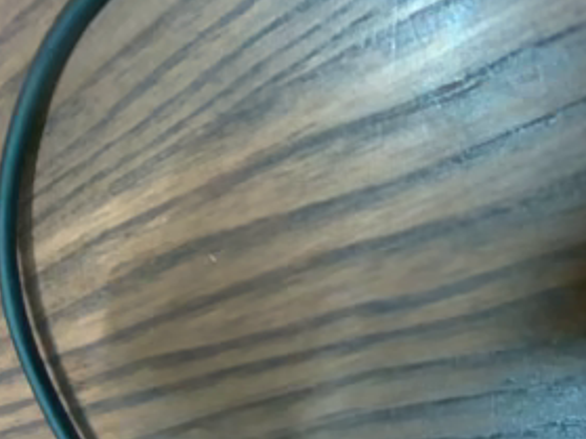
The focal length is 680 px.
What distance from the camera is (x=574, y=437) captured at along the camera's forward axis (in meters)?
0.100

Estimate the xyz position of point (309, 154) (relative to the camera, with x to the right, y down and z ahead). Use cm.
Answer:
(0.3, -1.0, 10.3)

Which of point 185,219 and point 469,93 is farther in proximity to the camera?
point 185,219

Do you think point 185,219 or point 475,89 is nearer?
point 475,89

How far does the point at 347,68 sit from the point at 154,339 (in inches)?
2.45

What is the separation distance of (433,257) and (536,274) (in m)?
0.014

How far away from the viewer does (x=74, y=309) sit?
0.433ft

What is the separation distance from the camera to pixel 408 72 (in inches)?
3.71

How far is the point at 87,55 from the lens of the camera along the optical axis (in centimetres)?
11.4

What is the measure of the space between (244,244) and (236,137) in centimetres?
1.8

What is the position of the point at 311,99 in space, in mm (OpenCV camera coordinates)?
(3, -18, 101)

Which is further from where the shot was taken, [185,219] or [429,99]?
[185,219]

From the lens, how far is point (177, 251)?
0.118 meters

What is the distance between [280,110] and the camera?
103 mm

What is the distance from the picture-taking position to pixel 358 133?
0.326ft

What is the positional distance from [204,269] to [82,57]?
1.63 inches

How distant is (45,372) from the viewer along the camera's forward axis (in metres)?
0.139

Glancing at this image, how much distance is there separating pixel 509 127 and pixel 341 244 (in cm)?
3.1

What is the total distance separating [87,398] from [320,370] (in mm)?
53

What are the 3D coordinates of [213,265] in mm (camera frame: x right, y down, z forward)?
(-14, 8, 116)

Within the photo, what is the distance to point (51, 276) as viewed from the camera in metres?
0.132
